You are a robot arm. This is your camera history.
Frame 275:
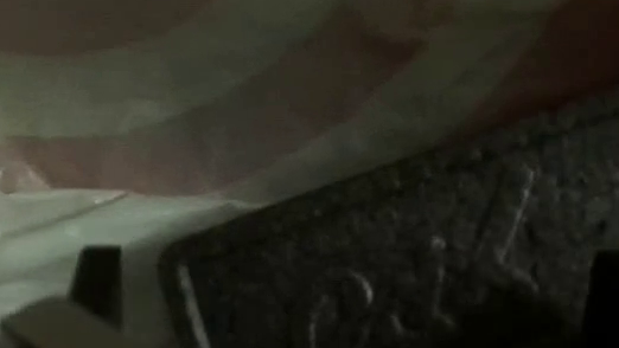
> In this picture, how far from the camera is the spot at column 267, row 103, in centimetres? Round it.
21 centimetres
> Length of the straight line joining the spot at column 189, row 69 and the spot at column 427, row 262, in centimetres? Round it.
7 centimetres
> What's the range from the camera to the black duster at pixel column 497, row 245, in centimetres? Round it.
18 centimetres
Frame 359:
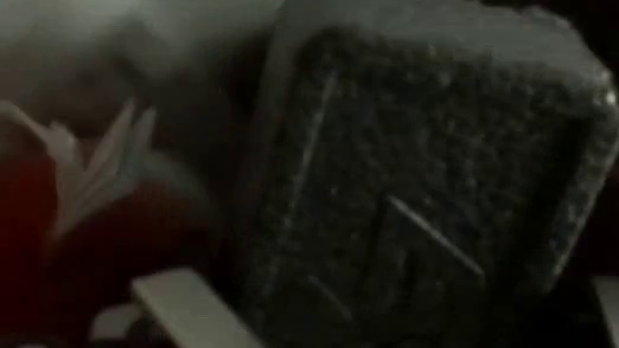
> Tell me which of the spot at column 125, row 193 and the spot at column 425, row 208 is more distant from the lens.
the spot at column 125, row 193
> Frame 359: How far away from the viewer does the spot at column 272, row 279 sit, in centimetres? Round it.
14 centimetres
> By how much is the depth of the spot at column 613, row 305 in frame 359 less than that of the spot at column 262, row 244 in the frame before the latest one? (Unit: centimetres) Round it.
5 centimetres
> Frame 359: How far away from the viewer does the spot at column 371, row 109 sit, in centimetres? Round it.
12 centimetres
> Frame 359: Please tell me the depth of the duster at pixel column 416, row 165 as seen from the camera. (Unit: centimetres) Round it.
13 centimetres
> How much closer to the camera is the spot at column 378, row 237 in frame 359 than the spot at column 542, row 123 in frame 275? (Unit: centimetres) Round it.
5 centimetres
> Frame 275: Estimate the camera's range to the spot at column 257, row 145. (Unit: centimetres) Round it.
21 centimetres
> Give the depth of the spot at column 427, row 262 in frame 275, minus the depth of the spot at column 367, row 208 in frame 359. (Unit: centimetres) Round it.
5 centimetres
